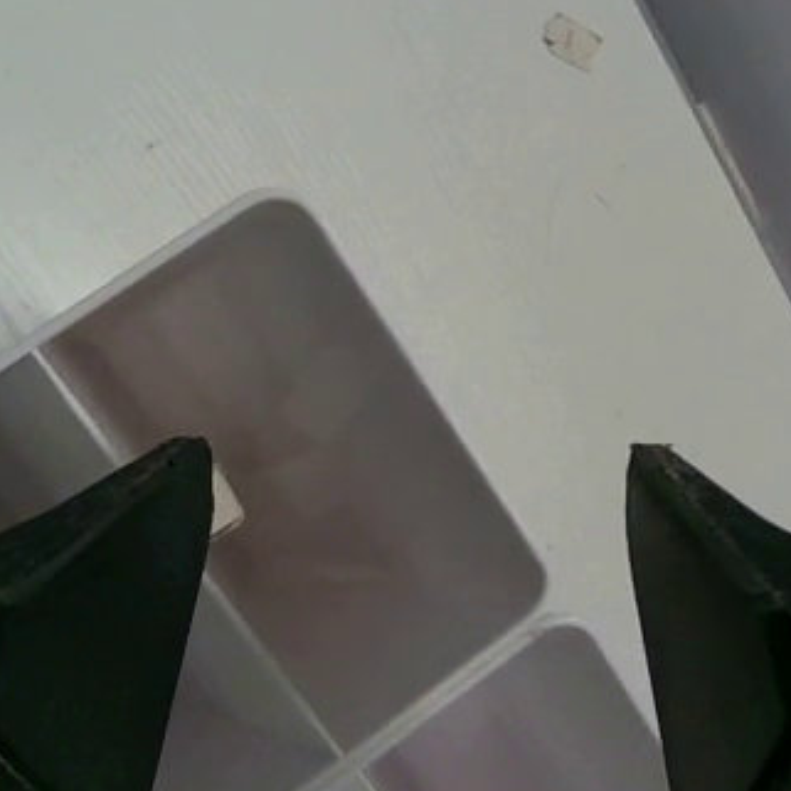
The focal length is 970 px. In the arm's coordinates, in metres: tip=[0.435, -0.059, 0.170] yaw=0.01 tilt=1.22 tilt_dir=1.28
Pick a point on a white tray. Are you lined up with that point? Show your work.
White tray: at (388, 733)
Going straight down, the gripper lands at: (86, 511)
Error right in the picture: about 0.021 m
Error up in the picture: about -0.046 m
Picture right, in the arm's axes = (cos(yaw), sin(yaw)) = (cos(0.01), sin(0.01)) = (1.000, 0.010)
Picture up, in the arm's axes = (-sin(yaw), cos(yaw)) = (-0.010, 1.000)
Move = error right * picture right + error up * picture up = 0.021 * (1.000, 0.010) + (-0.046) * (-0.010, 1.000) = (0.021, -0.046) m
Goal = tip + move = (0.435, -0.059) + (0.021, -0.046) = (0.456, -0.105) m
Distance to move = sqrt(0.021^2 + (-0.046)^2) = 0.051 m
Lined up (within 0.02 m)? 0.051 >= 0.02, so no
